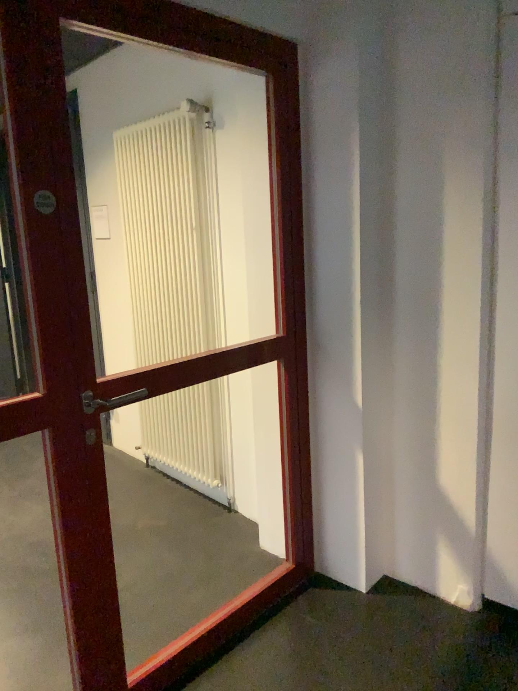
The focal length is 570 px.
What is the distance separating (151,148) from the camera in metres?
3.07

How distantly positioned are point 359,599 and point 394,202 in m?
1.59

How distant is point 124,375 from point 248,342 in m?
0.69

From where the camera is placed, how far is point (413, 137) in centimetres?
209

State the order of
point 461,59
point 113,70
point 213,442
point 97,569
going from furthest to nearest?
point 113,70 > point 213,442 > point 461,59 > point 97,569

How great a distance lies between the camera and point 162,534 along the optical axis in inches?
115

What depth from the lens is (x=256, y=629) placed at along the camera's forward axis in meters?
2.19

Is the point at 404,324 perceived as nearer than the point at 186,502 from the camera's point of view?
Yes

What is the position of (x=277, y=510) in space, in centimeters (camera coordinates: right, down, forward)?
(9, 79, 261)

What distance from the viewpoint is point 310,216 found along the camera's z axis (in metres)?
2.25

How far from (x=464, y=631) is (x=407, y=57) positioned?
210cm

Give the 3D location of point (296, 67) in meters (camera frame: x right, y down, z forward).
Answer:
(0.15, -1.02, 2.17)

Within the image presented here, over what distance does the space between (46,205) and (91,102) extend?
2.60 meters

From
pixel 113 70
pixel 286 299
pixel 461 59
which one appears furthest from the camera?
pixel 113 70

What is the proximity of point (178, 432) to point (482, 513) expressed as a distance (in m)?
1.74

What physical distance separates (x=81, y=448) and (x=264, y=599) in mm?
1106

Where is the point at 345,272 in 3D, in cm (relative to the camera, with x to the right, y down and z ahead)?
(33, -25, 217)

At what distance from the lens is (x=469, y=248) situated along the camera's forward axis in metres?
2.01

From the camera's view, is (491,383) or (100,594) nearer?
(100,594)

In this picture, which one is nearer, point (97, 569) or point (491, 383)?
point (97, 569)

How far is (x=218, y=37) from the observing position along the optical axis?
1877 millimetres

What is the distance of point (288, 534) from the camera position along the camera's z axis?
250cm

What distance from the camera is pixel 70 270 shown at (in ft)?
4.99
